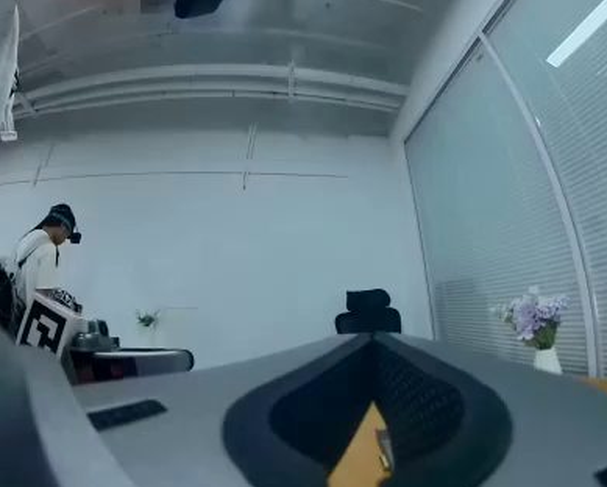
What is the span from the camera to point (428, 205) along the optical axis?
133.0 cm

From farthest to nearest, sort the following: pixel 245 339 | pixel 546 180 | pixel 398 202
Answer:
pixel 398 202 > pixel 245 339 > pixel 546 180

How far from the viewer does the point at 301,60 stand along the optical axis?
69.44 inches

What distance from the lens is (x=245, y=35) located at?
5.094 feet

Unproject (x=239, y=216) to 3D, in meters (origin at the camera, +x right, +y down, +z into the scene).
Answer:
(-0.457, -0.188, 1.725)

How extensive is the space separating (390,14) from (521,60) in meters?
1.469

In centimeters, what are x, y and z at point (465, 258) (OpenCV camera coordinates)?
(80.6, 9.2, 100.4)

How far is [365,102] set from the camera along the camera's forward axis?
1.578 m

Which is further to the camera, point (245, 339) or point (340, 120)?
point (340, 120)

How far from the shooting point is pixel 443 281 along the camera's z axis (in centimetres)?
120.7

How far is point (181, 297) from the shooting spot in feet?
5.290

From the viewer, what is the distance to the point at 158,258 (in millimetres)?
1671

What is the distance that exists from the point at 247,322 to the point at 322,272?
58.8 cm

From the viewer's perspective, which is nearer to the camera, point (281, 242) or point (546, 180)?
point (546, 180)

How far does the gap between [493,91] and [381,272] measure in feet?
4.286

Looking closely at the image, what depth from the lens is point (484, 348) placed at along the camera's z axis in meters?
0.868

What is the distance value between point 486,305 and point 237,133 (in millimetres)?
2103

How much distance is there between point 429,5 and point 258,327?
2457mm

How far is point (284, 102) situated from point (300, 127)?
32.7cm

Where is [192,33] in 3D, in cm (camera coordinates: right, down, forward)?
(-103.2, -163.3, 153.7)

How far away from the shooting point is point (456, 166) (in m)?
1.017

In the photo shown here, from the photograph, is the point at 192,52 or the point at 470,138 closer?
the point at 470,138

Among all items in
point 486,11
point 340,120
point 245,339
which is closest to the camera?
point 486,11
